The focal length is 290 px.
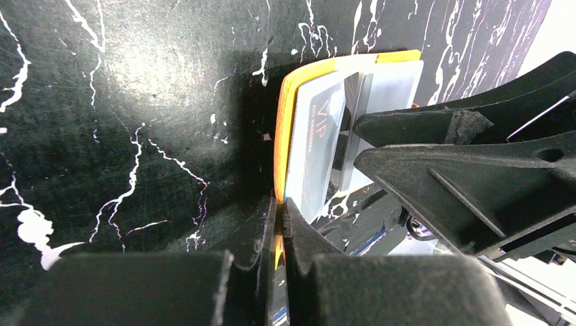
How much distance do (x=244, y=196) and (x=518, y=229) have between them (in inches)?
5.31

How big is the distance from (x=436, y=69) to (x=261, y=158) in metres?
0.203

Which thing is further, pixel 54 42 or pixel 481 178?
pixel 481 178

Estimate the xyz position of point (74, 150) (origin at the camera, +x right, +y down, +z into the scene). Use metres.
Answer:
(-0.066, -0.005, 0.092)

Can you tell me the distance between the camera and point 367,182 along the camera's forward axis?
229 millimetres

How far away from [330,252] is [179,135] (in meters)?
0.073

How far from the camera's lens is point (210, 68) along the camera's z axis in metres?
0.112

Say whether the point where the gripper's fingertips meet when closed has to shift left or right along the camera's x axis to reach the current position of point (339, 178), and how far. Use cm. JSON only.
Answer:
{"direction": "right", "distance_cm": 4.1}

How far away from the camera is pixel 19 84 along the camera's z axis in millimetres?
76

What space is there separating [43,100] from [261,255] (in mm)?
74

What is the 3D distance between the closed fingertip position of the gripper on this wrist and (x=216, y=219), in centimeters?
3.3

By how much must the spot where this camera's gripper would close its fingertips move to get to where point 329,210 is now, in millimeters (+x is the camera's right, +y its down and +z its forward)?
(39, 17, 81)

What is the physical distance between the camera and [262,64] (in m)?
0.128

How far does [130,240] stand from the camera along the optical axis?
4.71 inches

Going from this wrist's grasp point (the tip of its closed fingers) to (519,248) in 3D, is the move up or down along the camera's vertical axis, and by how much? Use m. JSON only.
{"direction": "down", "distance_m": 0.024}

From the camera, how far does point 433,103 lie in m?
0.292

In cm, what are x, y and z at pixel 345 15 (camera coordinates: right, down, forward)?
(3.2, -7.7, 15.1)

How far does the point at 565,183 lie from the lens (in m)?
0.126

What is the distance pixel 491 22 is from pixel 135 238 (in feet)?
1.271

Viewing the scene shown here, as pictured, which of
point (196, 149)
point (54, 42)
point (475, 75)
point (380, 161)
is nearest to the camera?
point (54, 42)

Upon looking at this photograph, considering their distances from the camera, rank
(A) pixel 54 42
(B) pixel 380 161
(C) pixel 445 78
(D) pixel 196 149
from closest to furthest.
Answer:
(A) pixel 54 42
(D) pixel 196 149
(B) pixel 380 161
(C) pixel 445 78

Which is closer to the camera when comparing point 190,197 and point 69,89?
point 69,89

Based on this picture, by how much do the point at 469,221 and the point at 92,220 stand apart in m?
0.177

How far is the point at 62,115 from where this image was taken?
8.6cm

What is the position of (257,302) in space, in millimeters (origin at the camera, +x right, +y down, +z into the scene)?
(-5, 26, 55)

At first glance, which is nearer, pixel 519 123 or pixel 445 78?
pixel 519 123

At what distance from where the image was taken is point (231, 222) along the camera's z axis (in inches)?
6.26
